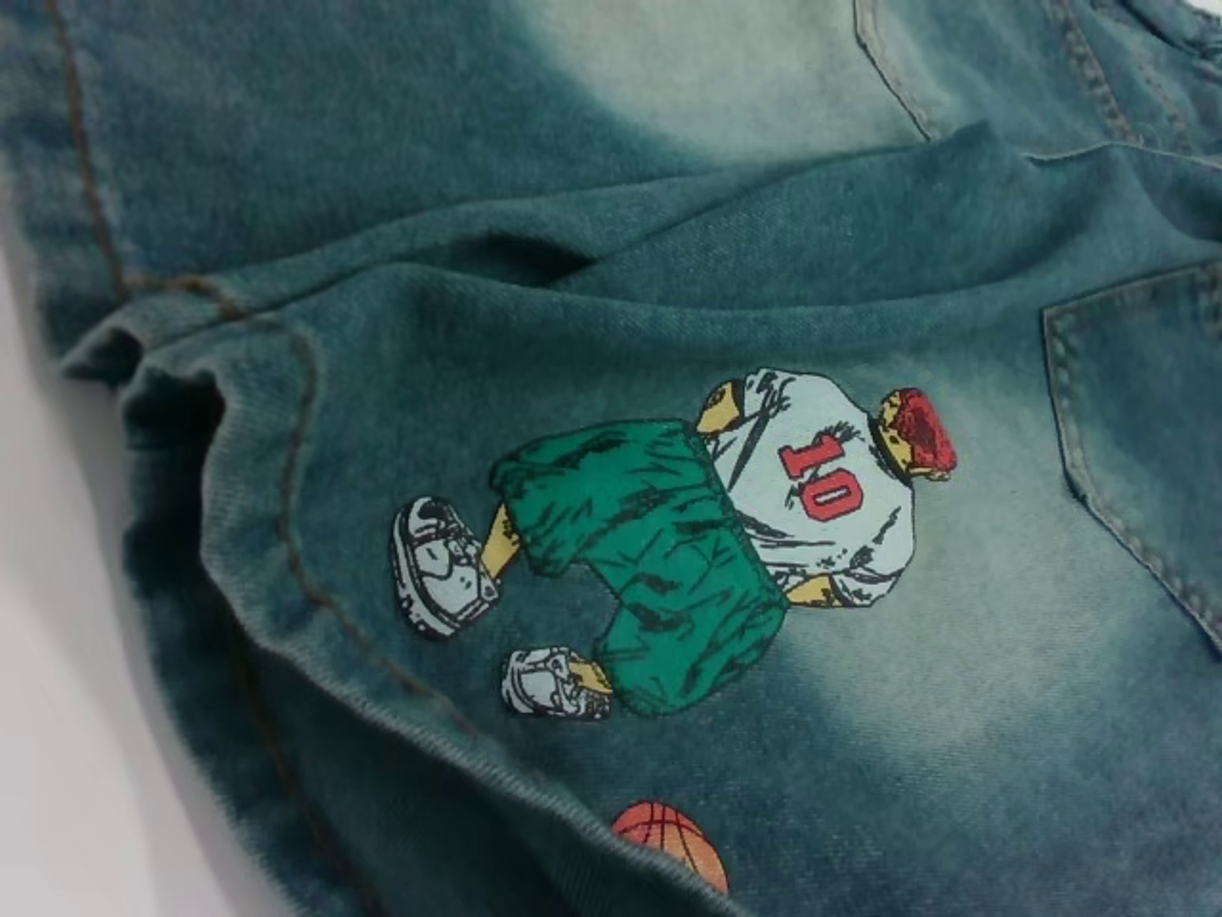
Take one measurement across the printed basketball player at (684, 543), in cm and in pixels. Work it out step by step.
True span ≈ 5.7 cm
Endpoints: (624, 422), (747, 668)
Span in the image = √((747 - 624)² + (668 - 422)²) = 275 px
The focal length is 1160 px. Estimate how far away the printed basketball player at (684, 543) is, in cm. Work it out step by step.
Depth = focal length · true span / span in the image = 1160 · 5.7 / 275 = 24.0 cm
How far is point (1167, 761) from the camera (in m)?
0.305
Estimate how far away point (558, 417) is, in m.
0.235
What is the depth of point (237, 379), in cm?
17.5
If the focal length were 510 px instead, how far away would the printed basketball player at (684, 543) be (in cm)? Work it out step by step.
Depth = focal length · true span / span in the image = 510 · 5.7 / 275 = 10.6 cm
